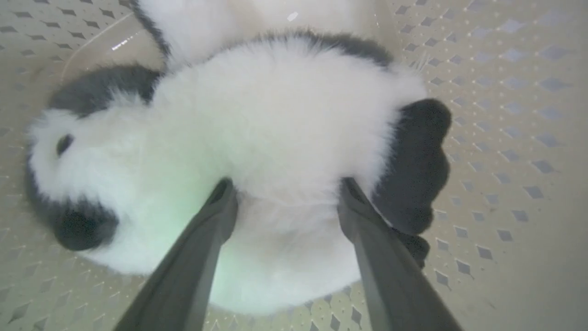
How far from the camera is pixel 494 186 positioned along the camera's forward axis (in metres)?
0.116

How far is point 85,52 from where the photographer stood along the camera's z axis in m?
0.155

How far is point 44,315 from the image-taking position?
115 mm

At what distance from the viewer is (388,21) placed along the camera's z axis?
0.507 feet

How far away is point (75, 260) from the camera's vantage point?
0.450 feet

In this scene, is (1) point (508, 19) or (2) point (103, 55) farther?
(2) point (103, 55)

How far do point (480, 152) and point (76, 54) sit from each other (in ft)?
0.887

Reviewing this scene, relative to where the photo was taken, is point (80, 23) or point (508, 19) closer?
point (508, 19)

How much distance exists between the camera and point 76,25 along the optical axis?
0.455ft

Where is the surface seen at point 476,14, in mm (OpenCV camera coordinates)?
(91, -71, 104)

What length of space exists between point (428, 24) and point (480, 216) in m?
0.115

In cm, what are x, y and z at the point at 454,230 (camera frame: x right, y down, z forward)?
(9.4, 4.0, 12.6)

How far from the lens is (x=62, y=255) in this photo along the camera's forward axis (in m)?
0.132

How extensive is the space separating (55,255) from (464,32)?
0.266m

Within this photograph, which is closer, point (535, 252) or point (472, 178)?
point (535, 252)

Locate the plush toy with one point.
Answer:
(285, 133)

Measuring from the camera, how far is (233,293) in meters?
0.104
